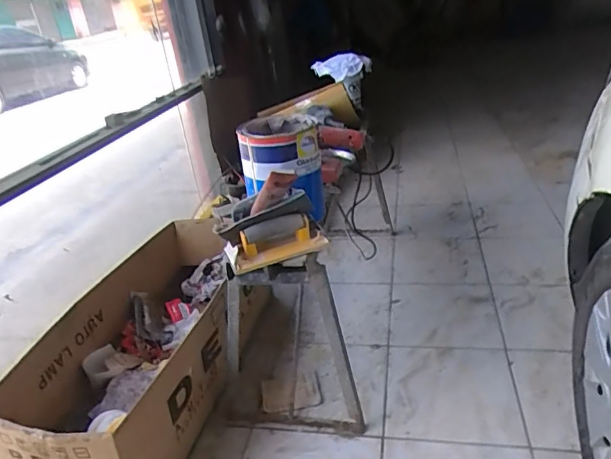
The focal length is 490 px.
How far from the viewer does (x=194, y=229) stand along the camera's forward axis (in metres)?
1.570

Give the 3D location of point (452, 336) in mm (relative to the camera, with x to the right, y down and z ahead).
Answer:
(401, 292, 1336)

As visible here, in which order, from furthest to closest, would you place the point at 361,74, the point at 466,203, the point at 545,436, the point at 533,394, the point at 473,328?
1. the point at 466,203
2. the point at 361,74
3. the point at 473,328
4. the point at 533,394
5. the point at 545,436

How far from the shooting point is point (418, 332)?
1.374 metres

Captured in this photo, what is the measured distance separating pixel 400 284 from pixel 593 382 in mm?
736

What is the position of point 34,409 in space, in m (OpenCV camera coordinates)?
(-0.567, 0.376, 1.024)

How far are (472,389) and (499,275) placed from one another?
0.513m

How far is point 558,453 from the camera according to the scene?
0.985 meters

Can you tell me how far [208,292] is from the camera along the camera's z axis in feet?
4.835

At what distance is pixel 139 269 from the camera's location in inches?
57.64

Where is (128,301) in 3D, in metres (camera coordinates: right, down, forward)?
(-0.499, 0.201, 1.373)

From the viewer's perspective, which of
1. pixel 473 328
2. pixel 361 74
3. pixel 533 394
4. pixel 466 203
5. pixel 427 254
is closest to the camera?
pixel 533 394

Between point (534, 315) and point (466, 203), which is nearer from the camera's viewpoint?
point (534, 315)

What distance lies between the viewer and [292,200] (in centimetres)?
89.8

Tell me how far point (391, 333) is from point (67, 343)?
0.840 meters

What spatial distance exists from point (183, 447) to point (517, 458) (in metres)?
0.696

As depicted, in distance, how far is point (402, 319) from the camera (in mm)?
1443

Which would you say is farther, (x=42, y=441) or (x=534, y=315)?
(x=534, y=315)

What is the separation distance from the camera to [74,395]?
1.117m

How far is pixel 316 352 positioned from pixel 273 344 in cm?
12.7

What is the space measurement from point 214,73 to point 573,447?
1.773 meters

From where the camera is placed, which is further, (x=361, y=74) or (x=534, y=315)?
(x=361, y=74)

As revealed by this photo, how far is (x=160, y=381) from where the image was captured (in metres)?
0.925
